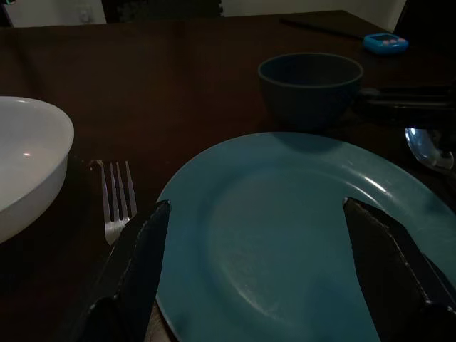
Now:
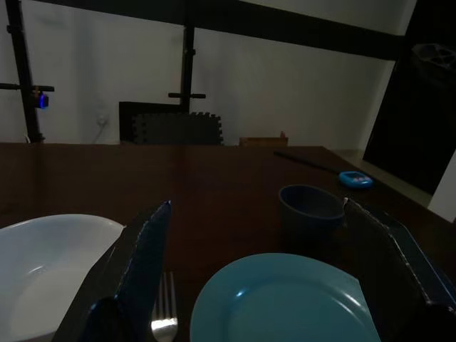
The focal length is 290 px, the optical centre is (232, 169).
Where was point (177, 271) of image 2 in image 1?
[140, 163]
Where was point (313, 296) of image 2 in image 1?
[321, 182]
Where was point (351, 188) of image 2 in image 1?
[379, 54]
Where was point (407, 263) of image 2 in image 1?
on the gripper
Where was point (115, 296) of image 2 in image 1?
on the gripper
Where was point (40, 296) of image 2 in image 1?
out of view
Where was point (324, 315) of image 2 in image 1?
[334, 204]
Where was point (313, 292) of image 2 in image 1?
[320, 177]
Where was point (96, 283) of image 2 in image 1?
on the gripper
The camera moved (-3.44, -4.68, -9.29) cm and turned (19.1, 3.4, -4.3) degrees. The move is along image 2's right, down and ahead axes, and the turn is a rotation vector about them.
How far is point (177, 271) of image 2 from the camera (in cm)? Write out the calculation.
In image 1: (140, 163)
Lens distortion: small
Without the rotation = (140, 163) rotated by (-19.1, -3.4, 4.3) degrees = (113, 255)
Disparity in x = 113 - 177 = -64 px
Pixels from centre = 113 - 232 = -119 px
Depth = (focal length × move right - pixels from centre × move ahead) / disparity = (290 × (-3.44) - (-119) × (-9.29)) / (-64) = (-997.6 - 1105.51) / (-64) = -2103.11 / (-64) = 32.9 cm
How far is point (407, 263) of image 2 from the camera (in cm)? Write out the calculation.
In image 1: it moves with the camera, so can't triangulate
Depth by eye ≈ 7.1 cm
